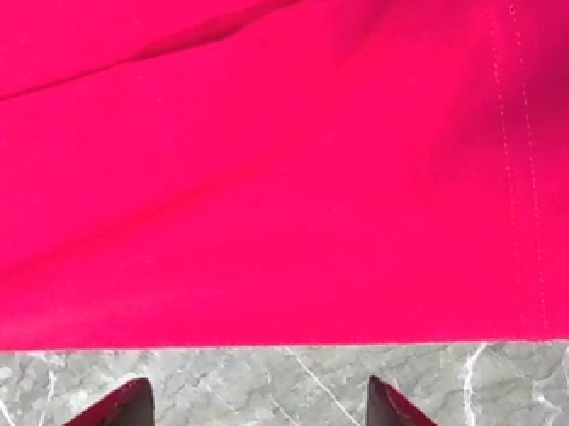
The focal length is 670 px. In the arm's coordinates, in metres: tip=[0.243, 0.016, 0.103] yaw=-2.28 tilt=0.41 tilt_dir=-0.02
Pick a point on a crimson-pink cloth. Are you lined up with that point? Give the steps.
Crimson-pink cloth: at (56, 128)
Spot straight below the gripper: (338, 228)
Gap right in the picture ≈ -0.099 m
Gap up in the picture ≈ 0.027 m
Picture right, in the arm's axes = (cos(yaw), sin(yaw)) = (cos(-2.28), sin(-2.28)) = (-0.651, -0.759)
Picture up, in the arm's axes = (-sin(yaw), cos(yaw)) = (0.759, -0.651)
Move = gap right × picture right + gap up × picture up = -0.099 × (-0.651, -0.759) + 0.027 × (0.759, -0.651) = (0.085, 0.058) m
New position = tip + move = (0.243, 0.016) + (0.085, 0.058) = (0.328, 0.074) m
Length of the move = √(0.085² + 0.058²) = 0.103 m
Lined up (within 0.02 m)? 0.103 ≥ 0.02, so no
